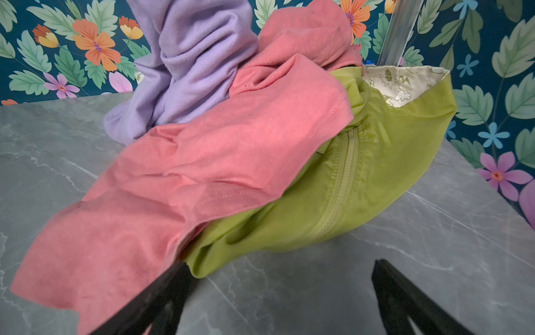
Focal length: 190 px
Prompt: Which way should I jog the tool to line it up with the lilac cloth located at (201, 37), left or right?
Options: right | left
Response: left

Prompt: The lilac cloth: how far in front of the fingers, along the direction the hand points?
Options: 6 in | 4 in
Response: 4 in

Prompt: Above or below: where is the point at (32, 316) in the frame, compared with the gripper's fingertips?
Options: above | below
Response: below

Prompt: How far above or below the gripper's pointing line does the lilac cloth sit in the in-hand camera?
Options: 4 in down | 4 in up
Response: 4 in up

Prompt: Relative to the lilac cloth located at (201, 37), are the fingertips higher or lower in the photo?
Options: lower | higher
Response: lower

